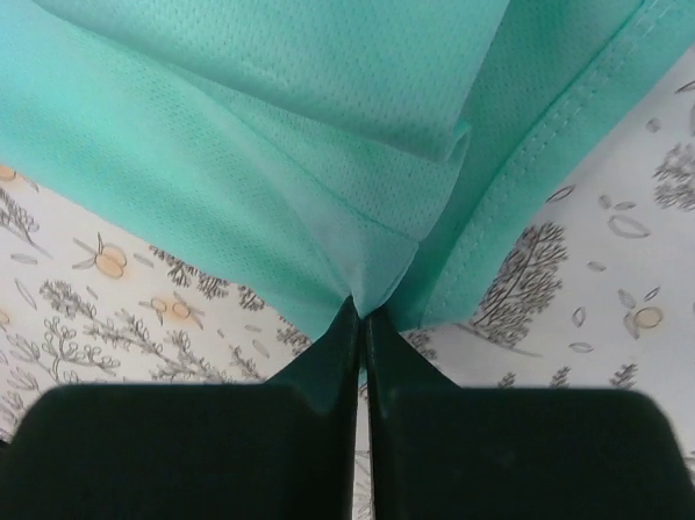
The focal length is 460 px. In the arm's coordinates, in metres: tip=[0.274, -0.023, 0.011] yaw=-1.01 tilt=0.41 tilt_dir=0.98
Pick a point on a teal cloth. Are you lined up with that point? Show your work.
Teal cloth: at (327, 131)
Where the gripper would land: (365, 299)
Gap right in the picture: about -0.005 m
Gap up in the picture: about 0.059 m
Picture right, in the arm's axes = (cos(yaw), sin(yaw)) = (cos(-1.01), sin(-1.01)) = (0.532, -0.847)
Picture up, in the arm's axes = (-sin(yaw), cos(yaw)) = (0.847, 0.532)
Move = gap right * picture right + gap up * picture up = -0.005 * (0.532, -0.847) + 0.059 * (0.847, 0.532) = (0.047, 0.036) m
Target = tip + move = (0.274, -0.023) + (0.047, 0.036) = (0.321, 0.013) m
Length of the move = sqrt(0.047^2 + 0.036^2) = 0.059 m
Lined up (within 0.02 m)? 0.059 >= 0.02, so no
